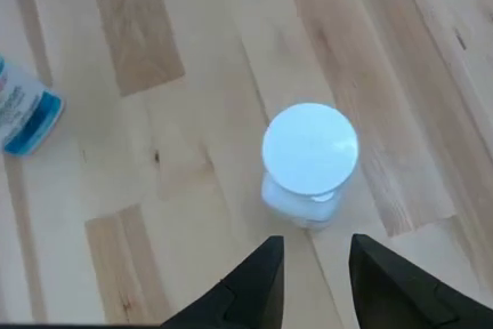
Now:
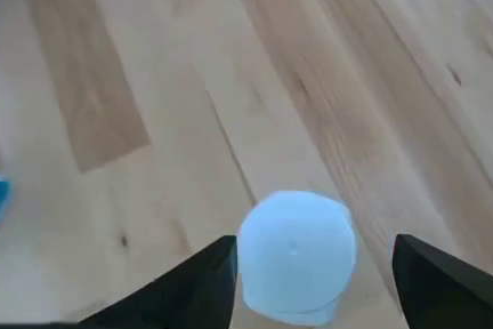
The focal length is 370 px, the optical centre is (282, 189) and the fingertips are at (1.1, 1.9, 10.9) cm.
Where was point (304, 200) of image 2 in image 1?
[321, 111]
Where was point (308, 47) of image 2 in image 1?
[333, 3]
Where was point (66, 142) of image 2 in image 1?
[111, 67]
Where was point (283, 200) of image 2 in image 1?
[305, 106]
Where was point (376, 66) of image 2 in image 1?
[391, 25]
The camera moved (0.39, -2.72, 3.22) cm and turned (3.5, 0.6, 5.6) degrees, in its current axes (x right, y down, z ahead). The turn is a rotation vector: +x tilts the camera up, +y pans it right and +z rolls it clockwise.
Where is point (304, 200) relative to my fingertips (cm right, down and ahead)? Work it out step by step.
Match in image 1: (321, 111)
Lens distortion: small
With the camera's turn undone = (321, 111) rotated by (-3.5, -0.6, -5.6) degrees = (310, 131)
Shift in y = 131 - 200 = -69 px
Pixels from centre = 131 - 189 = -58 px
Depth = (focal length * move down - pixels from centre * move ahead) / shift = (370 * (-2.72) - (-58) * 3.22) / (-69) = (-1006.4 - (-186.76)) / (-69) = -819.64 / (-69) = 11.9 cm
Right of the camera = (x - centre x) * depth / focal length = (304 - 282) * 11.9 / 370 = 0.7 cm
Down from the camera = (y - centre y) * depth / focal length = (200 - 189) * 11.9 / 370 = 0.4 cm
Offset = (right, down, depth) - fingertips = (0.7, 0.4, 11.9) - (1.1, 1.9, 10.9) = (-0.4, -1.5, 1.0) cm
Between the fingers? maybe
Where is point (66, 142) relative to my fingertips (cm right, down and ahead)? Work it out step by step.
Match in image 1: (111, 67)
Lens distortion: small
With the camera's turn undone = (111, 67) rotated by (-3.5, -0.6, -5.6) degrees = (99, 108)
Shift in y = 108 - 142 = -34 px
Pixels from centre = 108 - 189 = -81 px
Depth = (focal length * move down - pixels from centre * move ahead) / shift = (370 * (-2.72) - (-81) * 3.22) / (-34) = (-1006.4 - (-260.82)) / (-34) = -745.58 / (-34) = 21.9 cm
Right of the camera: about -12.9 cm
Down from the camera: about -2.9 cm
Offset = (right, down, depth) - fingertips = (-12.9, -2.9, 21.9) - (1.1, 1.9, 10.9) = (-14.0, -4.8, 11.0) cm
Between the fingers? no
